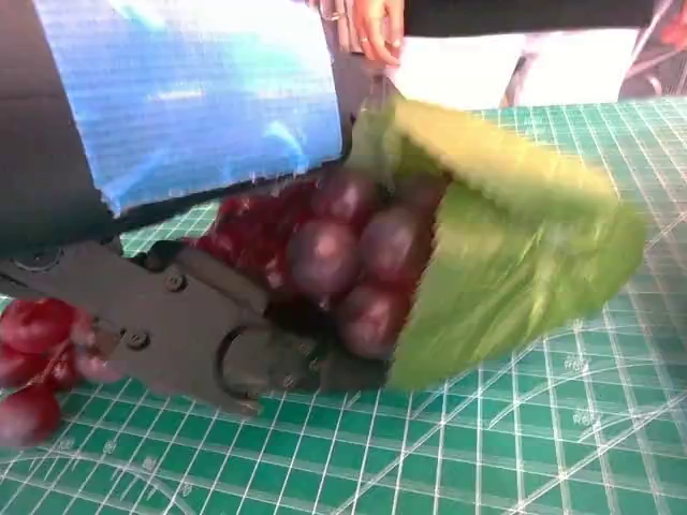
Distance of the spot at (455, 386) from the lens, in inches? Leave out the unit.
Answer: 5.2
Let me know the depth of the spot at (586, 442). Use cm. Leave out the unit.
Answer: 11.3
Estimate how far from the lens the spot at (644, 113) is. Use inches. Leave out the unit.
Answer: 10.7
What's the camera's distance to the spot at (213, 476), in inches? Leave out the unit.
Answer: 4.8
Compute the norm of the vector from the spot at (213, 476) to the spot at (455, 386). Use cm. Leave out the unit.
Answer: 7.8
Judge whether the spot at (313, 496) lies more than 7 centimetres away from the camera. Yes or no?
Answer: yes
